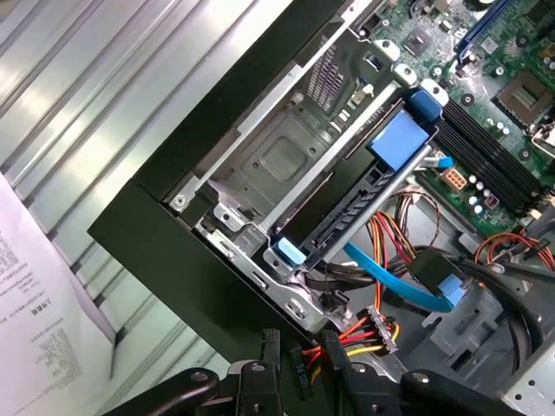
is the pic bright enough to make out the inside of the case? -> Yes, it's well lit and the parts inside the case are easy to make out.
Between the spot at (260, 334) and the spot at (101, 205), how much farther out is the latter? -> 0.177 metres.
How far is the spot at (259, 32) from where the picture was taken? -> 0.339 metres.
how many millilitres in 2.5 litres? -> 2500 ml
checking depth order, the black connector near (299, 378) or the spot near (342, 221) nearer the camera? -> The black connector.
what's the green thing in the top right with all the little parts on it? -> It's a computer motherboard.
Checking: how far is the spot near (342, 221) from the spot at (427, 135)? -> 0.064 metres.
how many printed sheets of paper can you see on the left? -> Just one
